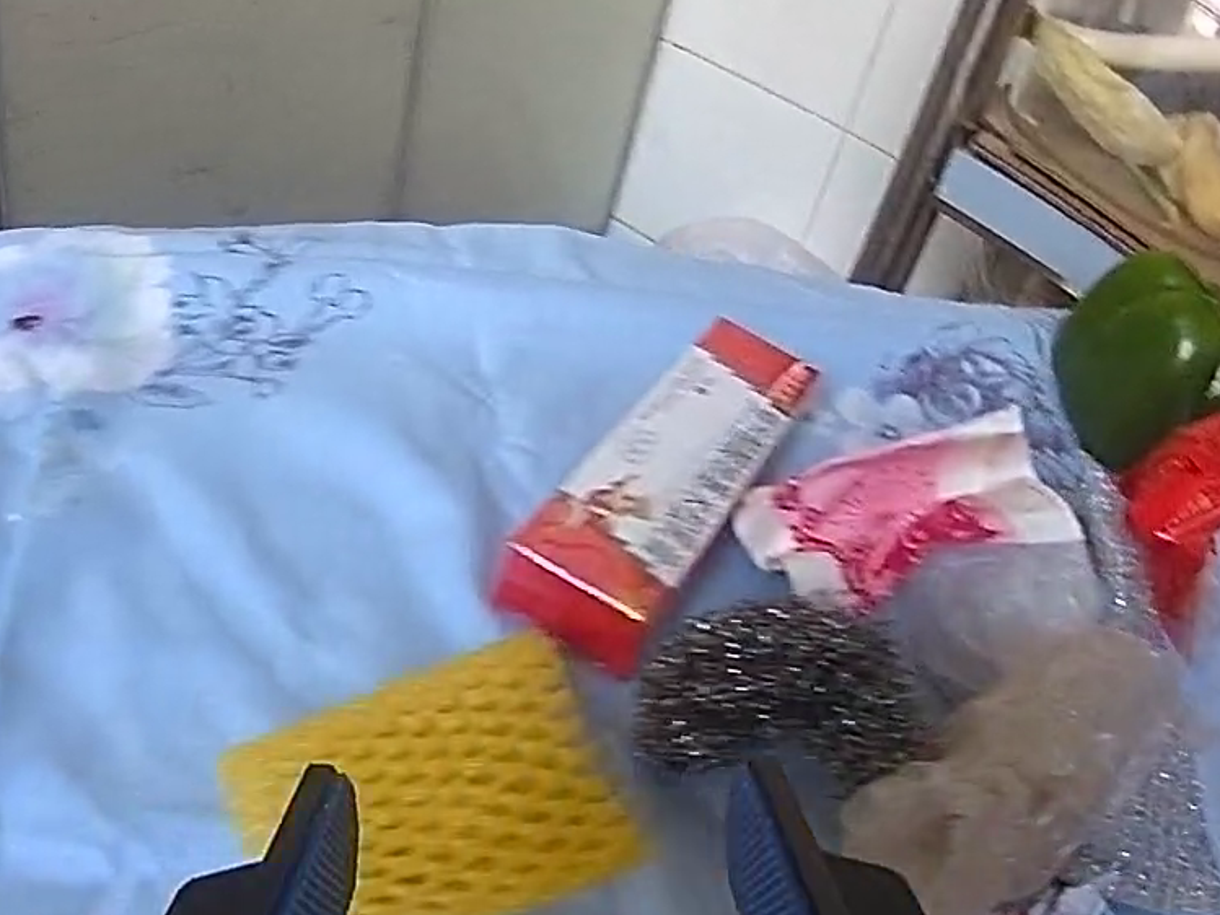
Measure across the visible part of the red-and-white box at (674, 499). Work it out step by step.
Actual size ~ 4.0 cm
Opposite edges: (595, 448), (721, 530)
Size in the image = sqrt((721 - 595)**2 + (530 - 448)**2) = 150 px
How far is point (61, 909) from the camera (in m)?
0.176
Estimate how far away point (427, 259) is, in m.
0.338
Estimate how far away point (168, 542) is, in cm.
24.6
